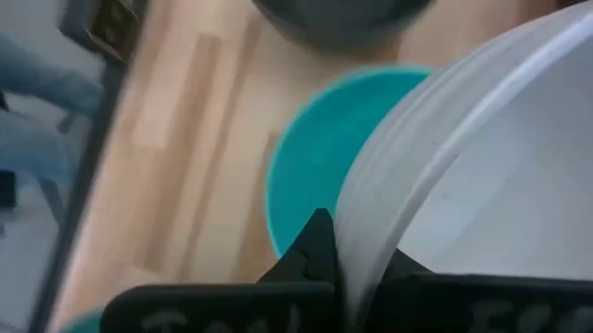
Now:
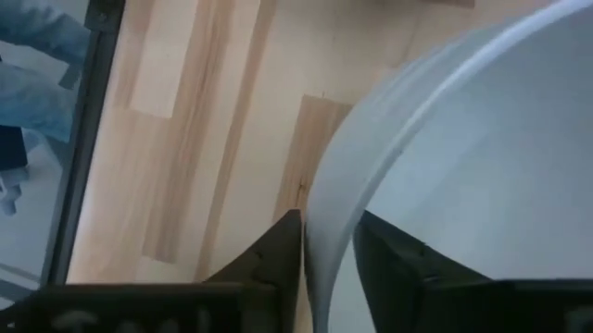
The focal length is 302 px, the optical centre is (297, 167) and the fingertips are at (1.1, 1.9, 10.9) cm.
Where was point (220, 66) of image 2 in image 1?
[204, 111]
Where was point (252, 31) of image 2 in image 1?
[231, 86]
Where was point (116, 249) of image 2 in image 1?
[111, 259]
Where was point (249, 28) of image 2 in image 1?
[228, 84]
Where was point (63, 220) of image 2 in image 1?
[66, 234]
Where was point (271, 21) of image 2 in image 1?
[246, 78]
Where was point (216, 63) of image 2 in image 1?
[200, 110]
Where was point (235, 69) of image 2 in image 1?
[216, 114]
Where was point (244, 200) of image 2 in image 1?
[221, 215]
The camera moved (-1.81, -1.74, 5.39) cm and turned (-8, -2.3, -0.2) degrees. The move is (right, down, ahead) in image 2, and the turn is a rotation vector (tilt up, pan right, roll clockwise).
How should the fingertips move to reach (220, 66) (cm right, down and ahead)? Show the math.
Same point in image 1: (204, 111)
Lens distortion: small
Corrected for the turn = (204, 111) rotated by (8, 2.3, 0.2) degrees = (214, 67)
Shift in x = 214 - 220 = -6 px, too small to triangulate
Depth by eye ≈ 20.4 cm
Right of the camera = (x - centre x) × depth / focal length = (220 - 297) × 20.4 / 302 = -5.2 cm
Down from the camera = (y - centre y) × depth / focal length = (66 - 167) × 20.4 / 302 = -6.8 cm
From the fingertips = (right, down, depth) - fingertips = (-5.2, -6.8, 20.4) - (1.1, 1.9, 10.9) = (-6.3, -8.7, 9.5) cm
Is that point where the fingertips would close? no
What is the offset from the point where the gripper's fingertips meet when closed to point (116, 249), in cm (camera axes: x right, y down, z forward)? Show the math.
Same point in image 1: (111, 259)
Lens distortion: small
Corrected for the turn = (111, 259) rotated by (8, 2.3, 0.2) degrees = (133, 212)
Shift in y = 212 - 249 = -37 px
Pixels from centre = 212 - 167 = 45 px
Depth = (focal length × move down - pixels from centre × move ahead) / shift = (302 × (-1.74) - 45 × 5.39) / (-37) = (-525.48 - 242.55) / (-37) = -768.03 / (-37) = 20.8 cm
Right of the camera = (x - centre x) × depth / focal length = (116 - 297) × 20.8 / 302 = -12.5 cm
Down from the camera = (y - centre y) × depth / focal length = (249 - 167) × 20.8 / 302 = 5.6 cm
From the fingertips = (right, down, depth) - fingertips = (-12.5, 5.6, 20.8) - (1.1, 1.9, 10.9) = (-13.6, 3.7, 9.9) cm
Is that point where the fingertips would close? no
